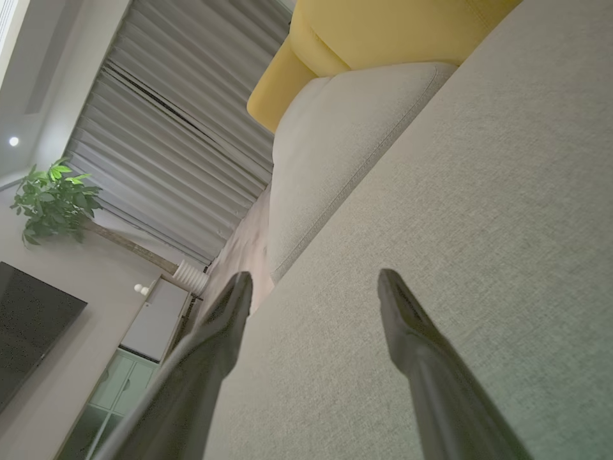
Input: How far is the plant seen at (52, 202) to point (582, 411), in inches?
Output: The distance is about 143.9 inches.
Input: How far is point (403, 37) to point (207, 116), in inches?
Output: The distance is about 127.5 inches.
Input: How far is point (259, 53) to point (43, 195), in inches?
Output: The distance is about 96.1 inches.
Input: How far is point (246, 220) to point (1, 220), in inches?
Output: The distance is about 88.1 inches.
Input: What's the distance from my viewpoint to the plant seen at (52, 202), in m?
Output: The plant seen at (52, 202) sits about 2.846 meters away.
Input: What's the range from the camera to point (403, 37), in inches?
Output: Close to 26.8 inches.
